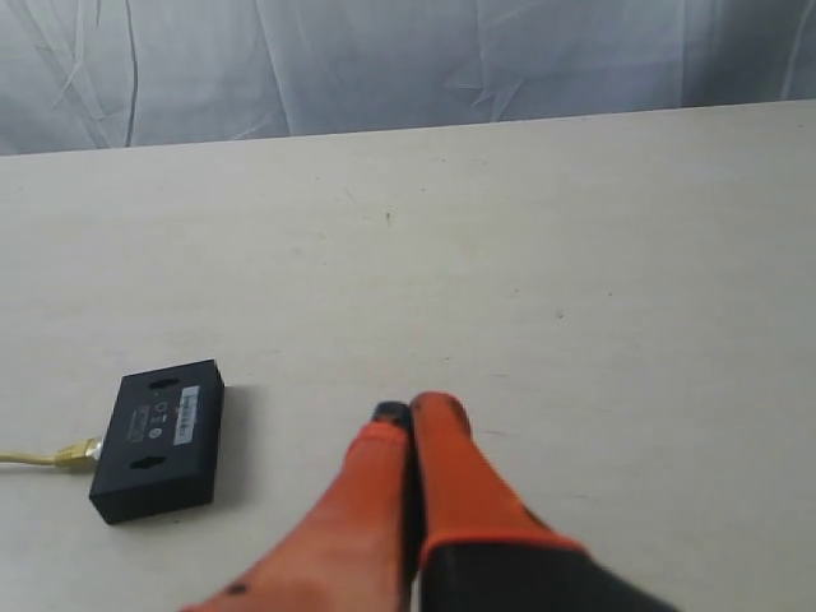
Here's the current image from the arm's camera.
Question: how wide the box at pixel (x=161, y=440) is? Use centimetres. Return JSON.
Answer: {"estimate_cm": 5.9}

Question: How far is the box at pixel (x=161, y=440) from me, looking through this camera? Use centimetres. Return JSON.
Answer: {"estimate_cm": 32.4}

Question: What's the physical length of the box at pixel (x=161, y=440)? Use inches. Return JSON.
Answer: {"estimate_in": 3.3}

